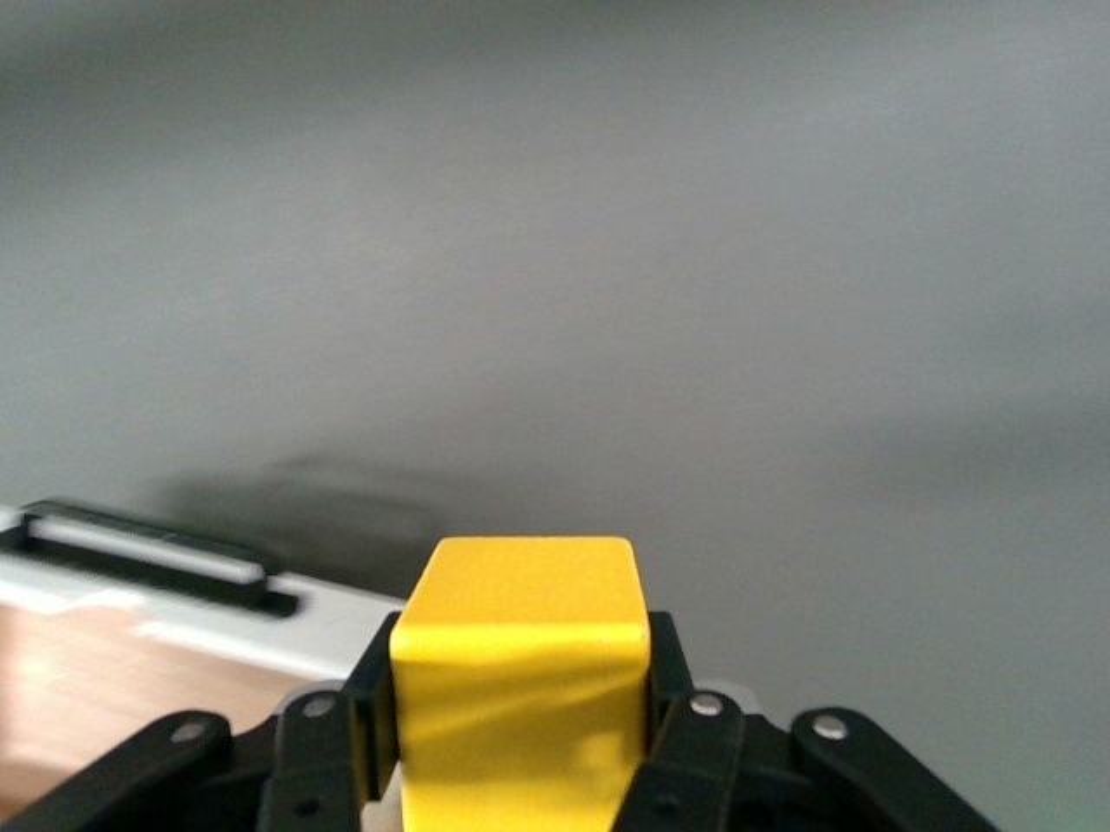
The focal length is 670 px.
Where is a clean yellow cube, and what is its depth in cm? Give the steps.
Location: (522, 640)
Endpoints: (394, 684), (646, 684)
Size in pixels = 646 − 394 = 252 px
Physical size ≈ 4.8 cm
Depth = focal length × physical size ÷ size in pixels = 670 × 4.8 ÷ 252 = 12.8 cm
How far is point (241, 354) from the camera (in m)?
0.503
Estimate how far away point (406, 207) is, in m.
0.464
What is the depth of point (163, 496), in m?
0.540
